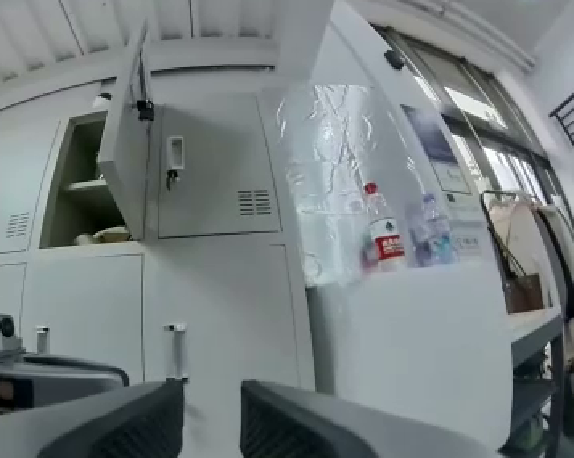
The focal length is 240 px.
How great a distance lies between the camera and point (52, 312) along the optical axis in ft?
1.017

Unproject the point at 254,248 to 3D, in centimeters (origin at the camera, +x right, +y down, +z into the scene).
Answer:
(-6.3, 3.8, 48.9)

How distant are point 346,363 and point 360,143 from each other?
61.0 centimetres

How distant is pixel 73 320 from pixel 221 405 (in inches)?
13.12

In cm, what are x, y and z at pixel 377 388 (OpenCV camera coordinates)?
(18.1, 27.8, 39.9)

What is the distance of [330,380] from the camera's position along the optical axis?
0.455m

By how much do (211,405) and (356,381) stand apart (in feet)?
0.865

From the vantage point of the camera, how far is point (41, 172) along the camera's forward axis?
41.9cm

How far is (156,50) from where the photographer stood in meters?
1.216

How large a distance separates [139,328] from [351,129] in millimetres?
800

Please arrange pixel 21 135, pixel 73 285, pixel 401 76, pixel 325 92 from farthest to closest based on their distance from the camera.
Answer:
pixel 401 76, pixel 325 92, pixel 21 135, pixel 73 285

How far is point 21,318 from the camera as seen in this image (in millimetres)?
278

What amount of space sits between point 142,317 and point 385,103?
100.8 cm

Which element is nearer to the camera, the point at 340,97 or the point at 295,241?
the point at 295,241

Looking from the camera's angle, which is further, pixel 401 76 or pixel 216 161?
pixel 401 76

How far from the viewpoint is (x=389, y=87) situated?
5.731 feet

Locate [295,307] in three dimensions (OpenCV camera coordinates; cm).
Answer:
(2.0, 15.1, 46.4)

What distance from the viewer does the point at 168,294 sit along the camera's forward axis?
0.397 m

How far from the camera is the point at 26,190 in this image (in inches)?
15.32

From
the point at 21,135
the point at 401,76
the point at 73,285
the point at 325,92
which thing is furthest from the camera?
the point at 401,76

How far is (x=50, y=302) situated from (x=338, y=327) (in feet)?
1.930

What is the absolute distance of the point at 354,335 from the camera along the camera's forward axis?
0.426m
